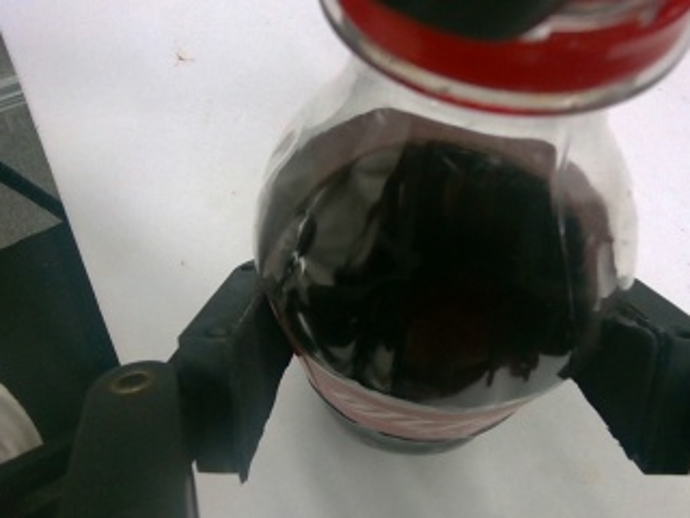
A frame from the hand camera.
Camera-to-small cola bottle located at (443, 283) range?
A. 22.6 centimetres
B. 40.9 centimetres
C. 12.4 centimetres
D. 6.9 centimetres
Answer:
D.
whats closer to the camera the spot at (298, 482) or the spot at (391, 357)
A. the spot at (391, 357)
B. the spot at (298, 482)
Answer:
A.
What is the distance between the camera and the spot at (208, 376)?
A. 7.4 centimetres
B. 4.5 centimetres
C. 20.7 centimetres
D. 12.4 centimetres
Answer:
A.
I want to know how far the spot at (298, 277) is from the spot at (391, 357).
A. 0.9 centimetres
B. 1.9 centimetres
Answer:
B.
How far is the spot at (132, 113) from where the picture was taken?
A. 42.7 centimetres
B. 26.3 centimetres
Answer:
B.
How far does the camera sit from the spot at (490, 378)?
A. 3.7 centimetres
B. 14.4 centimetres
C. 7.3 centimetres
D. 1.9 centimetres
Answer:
C.
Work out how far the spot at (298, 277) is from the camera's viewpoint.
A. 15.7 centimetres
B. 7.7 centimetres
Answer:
B.
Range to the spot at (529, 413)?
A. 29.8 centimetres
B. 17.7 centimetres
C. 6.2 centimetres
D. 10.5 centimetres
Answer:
B.
